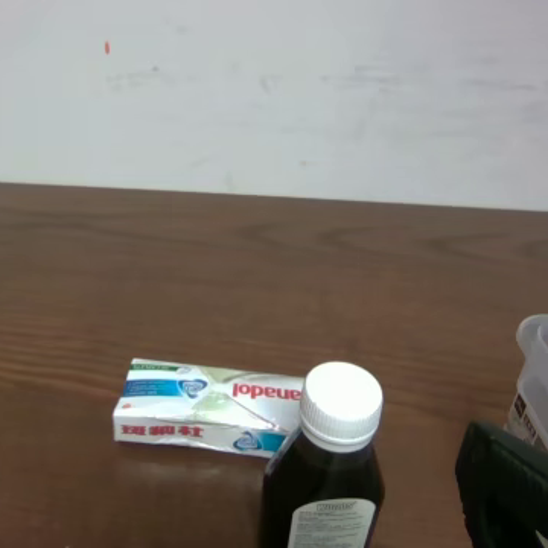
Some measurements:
Aiming the tool tip at the bottle without moving forward requires 4 centimeters to the right and 8 centimeters down.
The image puts the bottle at a depth of 19 centimeters.
